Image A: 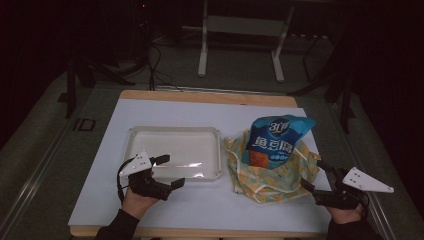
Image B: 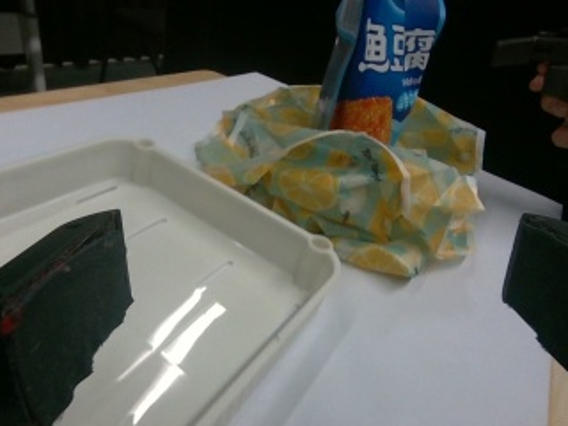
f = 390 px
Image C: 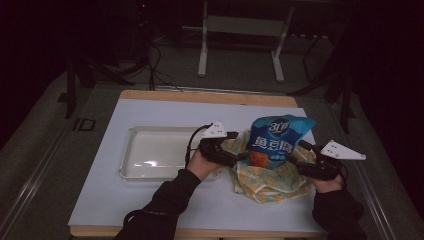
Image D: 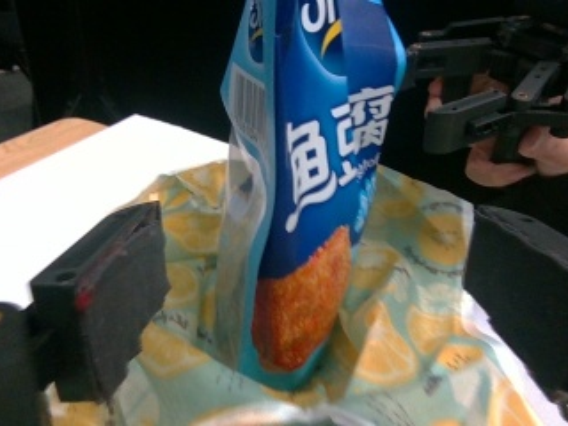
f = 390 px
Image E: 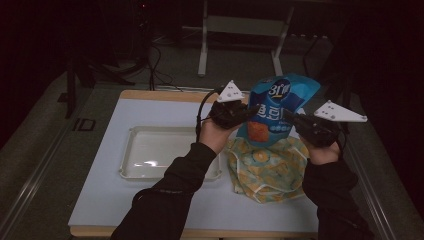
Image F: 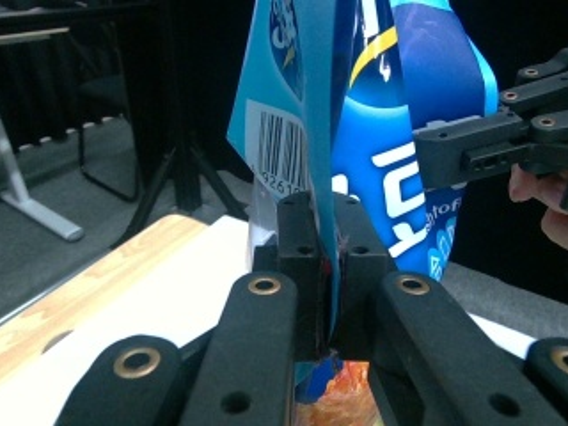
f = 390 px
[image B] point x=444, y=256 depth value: 311 millimetres.
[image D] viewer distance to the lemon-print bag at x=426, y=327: 228 millimetres.
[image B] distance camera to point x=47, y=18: 1943 millimetres.
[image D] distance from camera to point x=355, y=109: 203 millimetres.
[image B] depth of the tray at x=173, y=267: 253 millimetres.
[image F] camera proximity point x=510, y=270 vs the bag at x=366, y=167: The bag at x=366, y=167.
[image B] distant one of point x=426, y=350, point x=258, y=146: Point x=258, y=146.
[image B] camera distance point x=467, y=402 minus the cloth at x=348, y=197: -52 millimetres.
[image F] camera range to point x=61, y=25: 1004 millimetres.
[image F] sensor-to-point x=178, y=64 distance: 1270 millimetres.
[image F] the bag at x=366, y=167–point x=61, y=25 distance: 1172 millimetres.
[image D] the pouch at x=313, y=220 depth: 162 millimetres.
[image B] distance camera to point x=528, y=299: 83 millimetres.
